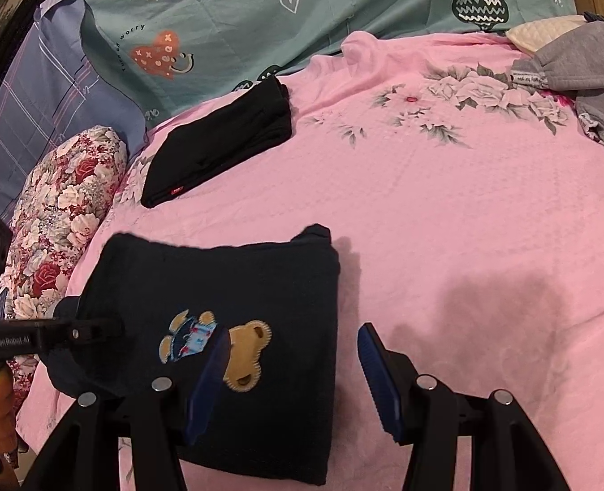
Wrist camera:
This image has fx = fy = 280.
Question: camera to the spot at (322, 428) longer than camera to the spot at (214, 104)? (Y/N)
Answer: N

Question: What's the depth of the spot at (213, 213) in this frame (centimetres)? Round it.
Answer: 32 cm

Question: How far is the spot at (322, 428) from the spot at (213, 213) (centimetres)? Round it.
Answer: 27 cm

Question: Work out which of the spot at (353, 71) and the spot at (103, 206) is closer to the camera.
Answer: the spot at (353, 71)

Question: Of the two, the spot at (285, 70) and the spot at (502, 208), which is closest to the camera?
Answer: the spot at (502, 208)

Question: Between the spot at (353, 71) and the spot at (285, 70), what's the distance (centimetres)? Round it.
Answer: 20 cm

